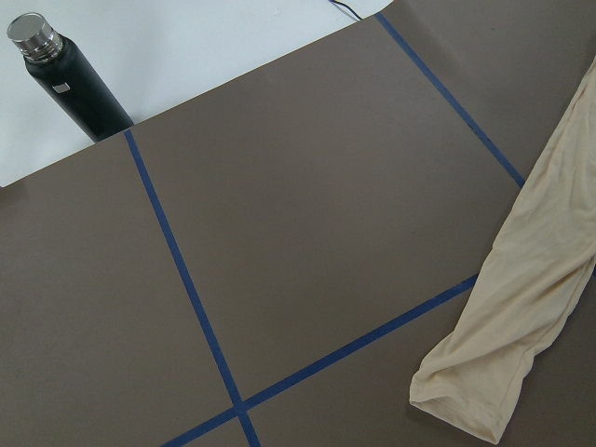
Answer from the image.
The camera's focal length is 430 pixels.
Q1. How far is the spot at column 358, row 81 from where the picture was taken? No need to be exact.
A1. Approx. 59 cm.

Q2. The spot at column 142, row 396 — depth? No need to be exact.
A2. Approx. 46 cm.

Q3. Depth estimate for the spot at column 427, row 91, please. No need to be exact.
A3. Approx. 58 cm.

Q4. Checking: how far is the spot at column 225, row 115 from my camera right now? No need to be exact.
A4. Approx. 59 cm.

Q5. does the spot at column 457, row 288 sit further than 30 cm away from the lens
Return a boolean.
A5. True

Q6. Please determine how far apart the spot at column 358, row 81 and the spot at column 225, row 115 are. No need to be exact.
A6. Approx. 19 cm.

